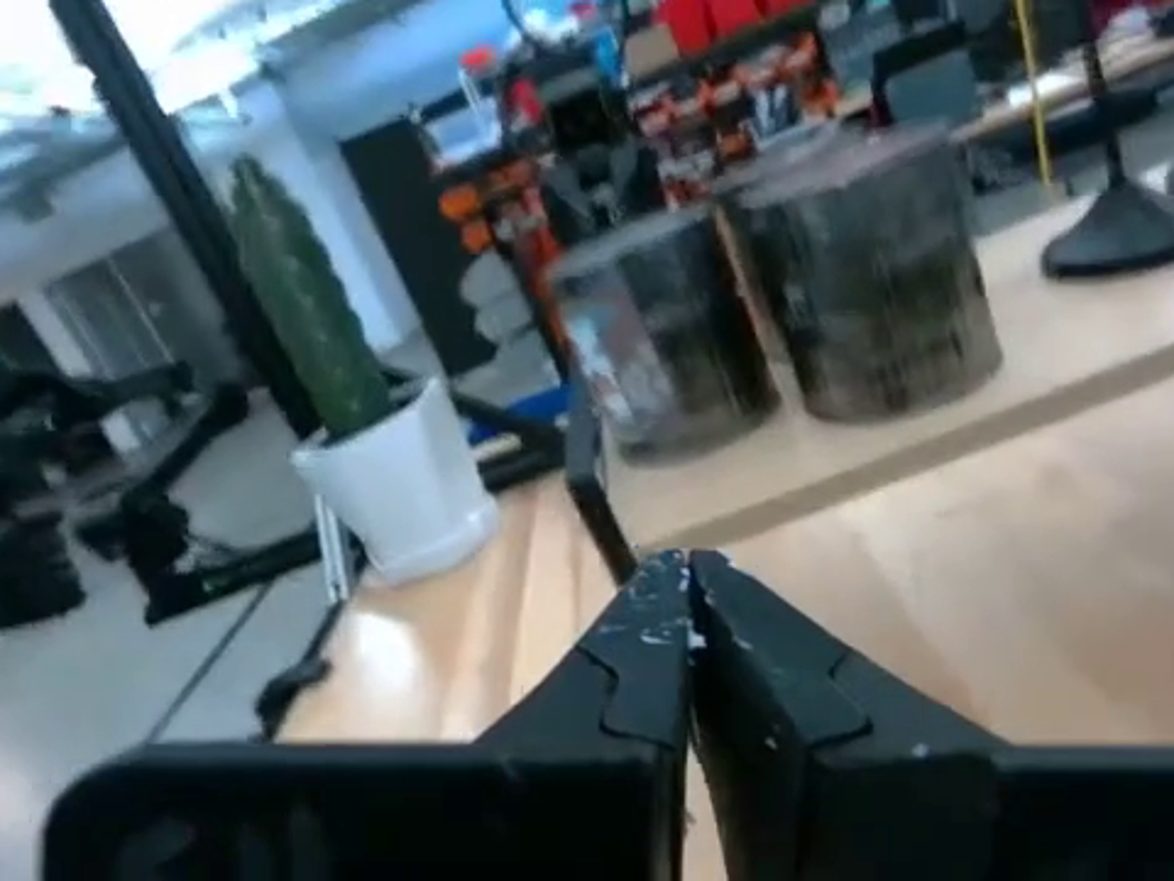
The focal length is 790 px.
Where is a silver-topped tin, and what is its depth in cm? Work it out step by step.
Position in the image: (656, 321)
Edges: (581, 367), (744, 308)
Span in pixels = √((744 − 581)² + (367 − 308)²) = 173 px
Actual span ≈ 7.0 cm
Depth = focal length × actual span ÷ span in pixels = 790 × 7.0 ÷ 173 = 32.0 cm
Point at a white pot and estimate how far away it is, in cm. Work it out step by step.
Position in the image: (395, 478)
Edges: (370, 428), (440, 571)
Span in pixels = √((440 − 370)² + (571 − 428)²) = 159 px
Actual span ≈ 14.1 cm
Depth = focal length × actual span ÷ span in pixels = 790 × 14.1 ÷ 159 = 70.1 cm
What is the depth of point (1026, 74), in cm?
225.2
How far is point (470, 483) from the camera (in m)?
0.713
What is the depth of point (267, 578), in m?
0.875
